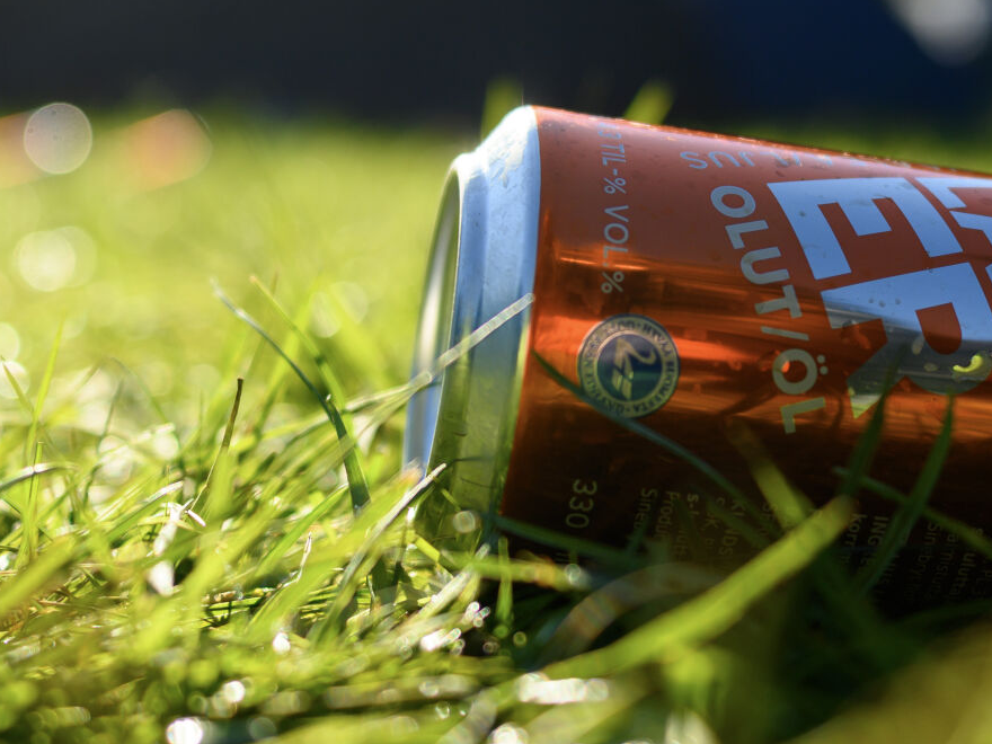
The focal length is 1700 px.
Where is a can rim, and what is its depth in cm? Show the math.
Location: (476, 327)
Opposite edges: (450, 540), (504, 117)
Span in the image = √((504 − 450)² + (540 − 117)²) = 426 px
Physical span ≈ 5.5 cm
Depth = focal length × physical span ÷ span in the image = 1700 × 5.5 ÷ 426 = 21.9 cm
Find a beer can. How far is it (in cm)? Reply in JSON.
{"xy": [809, 345], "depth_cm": 21.7}
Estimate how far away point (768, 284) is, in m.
0.219
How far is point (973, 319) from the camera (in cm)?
22.1
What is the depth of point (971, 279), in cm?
22.4
